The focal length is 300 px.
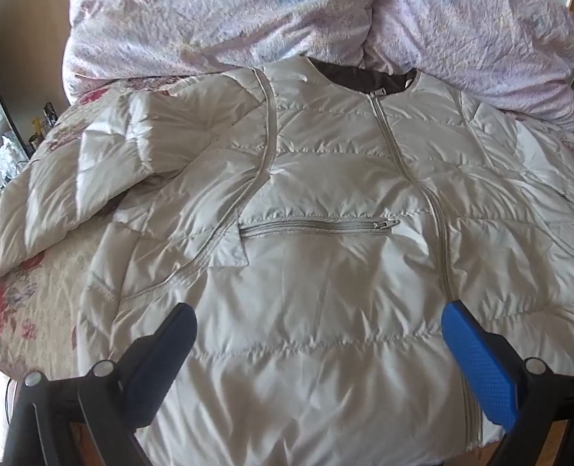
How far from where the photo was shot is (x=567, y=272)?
218 mm

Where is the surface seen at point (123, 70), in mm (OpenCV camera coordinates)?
(-310, -290, 426)

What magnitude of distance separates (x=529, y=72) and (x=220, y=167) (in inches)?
24.59

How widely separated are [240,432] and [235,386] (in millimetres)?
29

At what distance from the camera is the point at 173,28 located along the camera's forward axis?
0.40 m

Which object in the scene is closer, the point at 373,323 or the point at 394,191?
the point at 373,323

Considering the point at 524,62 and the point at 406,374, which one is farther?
the point at 524,62

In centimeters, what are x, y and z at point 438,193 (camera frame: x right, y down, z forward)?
(14.1, -3.7, 25.2)

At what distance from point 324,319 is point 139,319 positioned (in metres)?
0.13

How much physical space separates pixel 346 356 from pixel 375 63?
0.49 meters

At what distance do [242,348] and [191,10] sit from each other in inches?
20.58

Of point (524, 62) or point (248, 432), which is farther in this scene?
point (524, 62)

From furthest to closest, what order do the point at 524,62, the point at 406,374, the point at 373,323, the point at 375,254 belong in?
1. the point at 524,62
2. the point at 375,254
3. the point at 373,323
4. the point at 406,374

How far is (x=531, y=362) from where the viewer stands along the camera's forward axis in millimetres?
58

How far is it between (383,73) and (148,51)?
1.348ft

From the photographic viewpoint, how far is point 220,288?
0.637ft

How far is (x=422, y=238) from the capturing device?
0.22 m

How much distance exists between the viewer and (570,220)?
26.5 centimetres

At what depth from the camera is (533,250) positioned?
0.24 metres

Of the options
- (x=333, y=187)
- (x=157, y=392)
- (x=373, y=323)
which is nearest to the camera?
(x=157, y=392)

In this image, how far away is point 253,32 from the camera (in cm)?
40.2

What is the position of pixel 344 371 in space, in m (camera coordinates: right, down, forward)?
(0.033, 0.084, 0.164)

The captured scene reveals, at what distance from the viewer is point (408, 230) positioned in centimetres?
22.1
